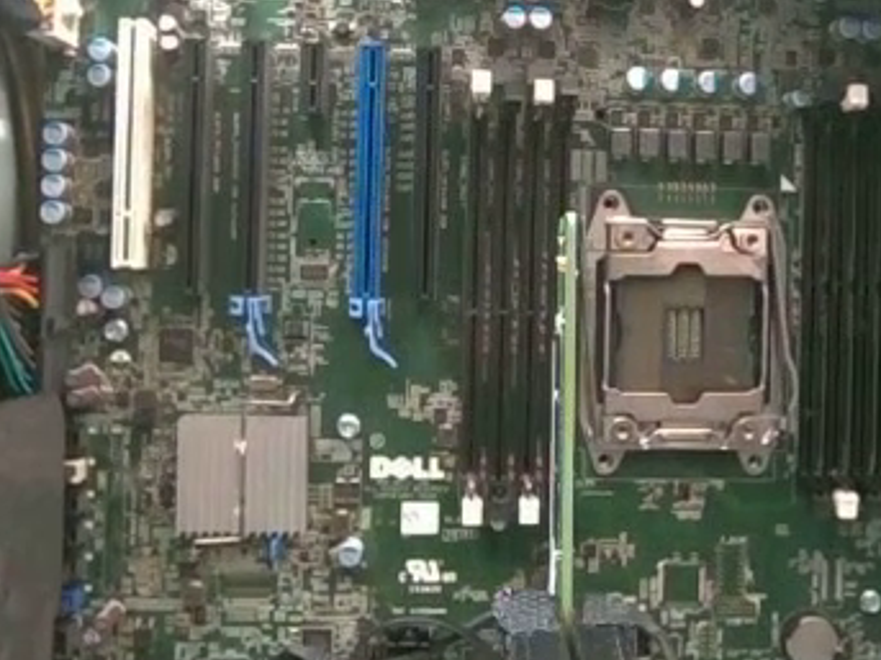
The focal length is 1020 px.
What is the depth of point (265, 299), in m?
0.356
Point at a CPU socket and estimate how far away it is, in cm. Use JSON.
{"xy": [687, 358], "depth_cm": 37.0}
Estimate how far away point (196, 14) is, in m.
0.360
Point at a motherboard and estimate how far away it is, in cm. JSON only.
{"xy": [494, 237], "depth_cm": 36.5}
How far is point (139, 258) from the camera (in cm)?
34.6
